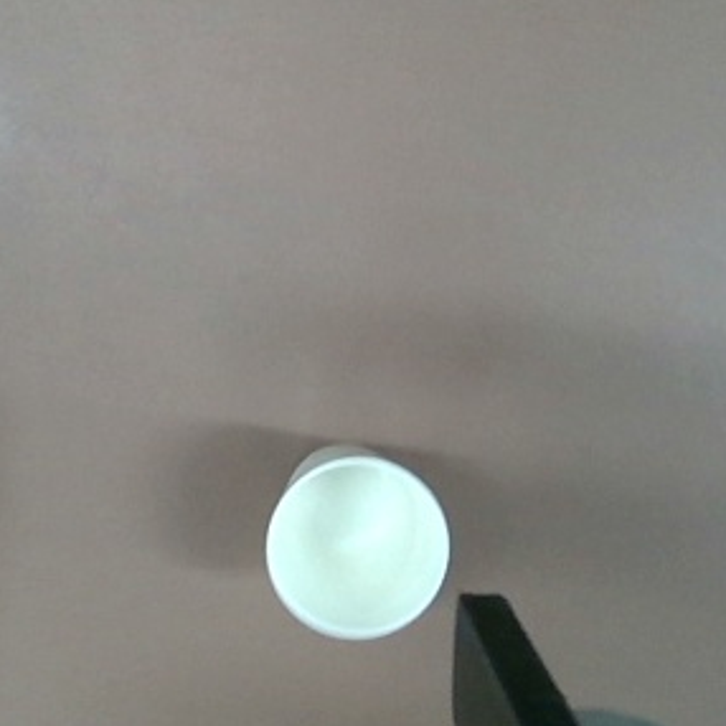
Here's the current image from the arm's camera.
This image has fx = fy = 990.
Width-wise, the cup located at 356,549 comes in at 7.5 centimeters.
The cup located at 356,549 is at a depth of 42.2 centimeters.
